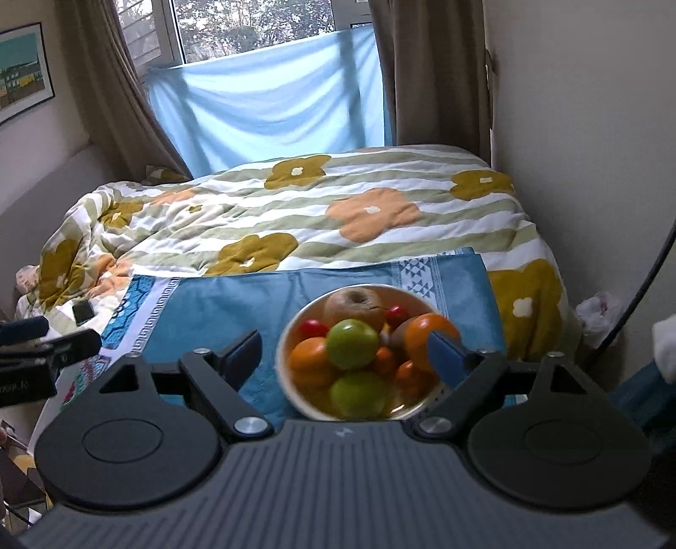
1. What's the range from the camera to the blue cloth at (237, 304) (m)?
0.474
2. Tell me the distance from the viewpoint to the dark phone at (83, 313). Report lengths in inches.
30.9
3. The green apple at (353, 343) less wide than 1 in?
no
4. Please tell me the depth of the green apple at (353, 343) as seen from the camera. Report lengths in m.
0.297
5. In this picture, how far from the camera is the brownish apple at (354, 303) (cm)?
35.3
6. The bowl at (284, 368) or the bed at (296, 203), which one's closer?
bowl
